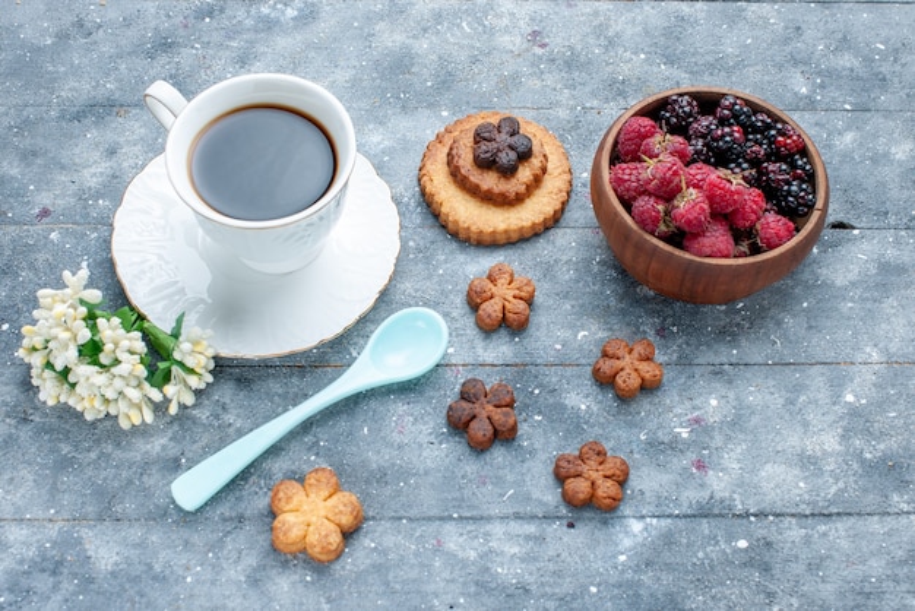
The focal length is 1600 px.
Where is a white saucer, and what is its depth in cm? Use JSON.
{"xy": [240, 290], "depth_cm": 79.2}
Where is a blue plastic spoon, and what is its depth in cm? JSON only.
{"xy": [367, 372], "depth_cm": 78.9}
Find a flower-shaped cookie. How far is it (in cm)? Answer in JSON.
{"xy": [313, 515], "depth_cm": 75.1}
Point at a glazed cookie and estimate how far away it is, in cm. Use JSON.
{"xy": [496, 179], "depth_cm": 83.4}
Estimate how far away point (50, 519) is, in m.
0.76
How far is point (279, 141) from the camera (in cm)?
77.0
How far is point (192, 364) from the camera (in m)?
0.76
